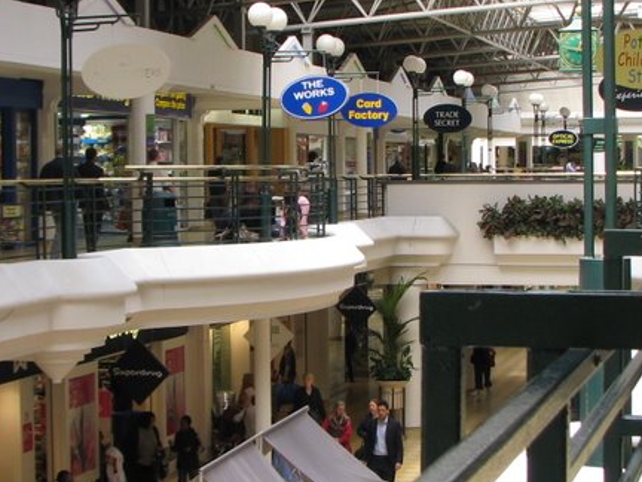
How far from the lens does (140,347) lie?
1897cm

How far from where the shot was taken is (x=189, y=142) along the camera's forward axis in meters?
30.1

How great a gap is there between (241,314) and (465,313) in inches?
639

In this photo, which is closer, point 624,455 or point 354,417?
point 624,455

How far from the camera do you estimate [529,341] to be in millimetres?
1742

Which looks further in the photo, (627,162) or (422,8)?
(627,162)

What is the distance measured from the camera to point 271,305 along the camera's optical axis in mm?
18196

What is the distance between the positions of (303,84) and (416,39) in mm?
19520

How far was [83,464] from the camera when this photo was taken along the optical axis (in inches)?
836

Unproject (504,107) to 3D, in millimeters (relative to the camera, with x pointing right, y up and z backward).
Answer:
(7737, 5606, -57965)

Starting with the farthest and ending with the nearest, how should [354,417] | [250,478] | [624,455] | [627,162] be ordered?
[627,162] > [354,417] > [250,478] > [624,455]

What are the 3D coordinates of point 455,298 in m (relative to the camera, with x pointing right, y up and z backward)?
(0.16, -0.07, -1.68)

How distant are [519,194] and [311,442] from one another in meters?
14.1

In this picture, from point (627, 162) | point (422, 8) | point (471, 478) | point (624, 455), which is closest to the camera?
point (471, 478)

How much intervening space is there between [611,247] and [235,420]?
66.3 feet

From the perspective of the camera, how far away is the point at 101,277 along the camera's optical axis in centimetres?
1503

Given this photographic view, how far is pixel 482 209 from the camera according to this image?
27.7 meters

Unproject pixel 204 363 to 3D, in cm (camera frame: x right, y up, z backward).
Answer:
(-220, -232, -2593)

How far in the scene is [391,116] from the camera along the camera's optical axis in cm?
3121

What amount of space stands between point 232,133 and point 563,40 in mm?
11836

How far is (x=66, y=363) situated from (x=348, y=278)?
233 inches

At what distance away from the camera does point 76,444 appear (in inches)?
824

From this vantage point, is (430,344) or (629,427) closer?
(430,344)
